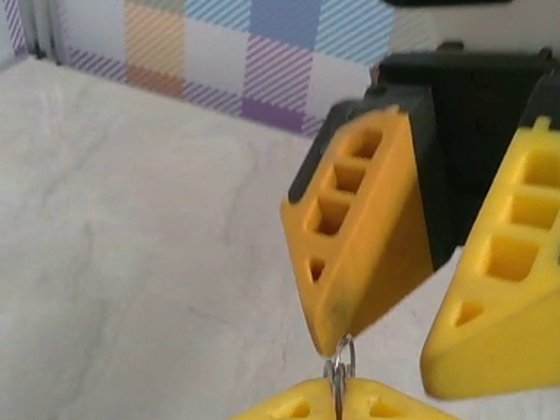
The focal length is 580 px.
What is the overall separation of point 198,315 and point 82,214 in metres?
0.161

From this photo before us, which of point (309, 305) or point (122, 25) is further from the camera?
point (122, 25)

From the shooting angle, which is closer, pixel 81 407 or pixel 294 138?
pixel 81 407

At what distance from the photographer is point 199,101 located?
813 millimetres

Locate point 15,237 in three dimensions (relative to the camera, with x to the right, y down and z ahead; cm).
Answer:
(-22.5, 2.3, 51.2)

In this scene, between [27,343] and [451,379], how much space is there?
39.0 cm

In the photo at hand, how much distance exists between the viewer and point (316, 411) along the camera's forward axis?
0.080 metres

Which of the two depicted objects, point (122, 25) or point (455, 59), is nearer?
point (455, 59)

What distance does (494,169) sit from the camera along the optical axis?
167 mm

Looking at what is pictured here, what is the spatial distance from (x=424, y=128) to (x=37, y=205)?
468mm

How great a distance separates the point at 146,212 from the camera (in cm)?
55.6

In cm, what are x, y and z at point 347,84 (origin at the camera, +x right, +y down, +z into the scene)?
(8.6, -16.0, 72.1)

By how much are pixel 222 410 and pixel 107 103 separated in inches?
16.99

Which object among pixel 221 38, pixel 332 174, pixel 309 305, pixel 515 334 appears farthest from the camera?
pixel 221 38

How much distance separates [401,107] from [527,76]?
34 mm

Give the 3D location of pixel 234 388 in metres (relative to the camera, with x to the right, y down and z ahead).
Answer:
(-0.031, 0.127, 0.417)

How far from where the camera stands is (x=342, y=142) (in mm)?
153

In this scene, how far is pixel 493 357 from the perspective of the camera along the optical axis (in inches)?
4.35

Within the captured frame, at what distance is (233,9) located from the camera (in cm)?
72.1

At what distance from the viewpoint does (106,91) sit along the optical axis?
72.3cm

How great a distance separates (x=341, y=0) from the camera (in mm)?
666

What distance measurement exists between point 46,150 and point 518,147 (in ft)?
1.880

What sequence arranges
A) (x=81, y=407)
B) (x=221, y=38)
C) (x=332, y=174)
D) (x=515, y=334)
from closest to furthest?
(x=515, y=334), (x=332, y=174), (x=81, y=407), (x=221, y=38)
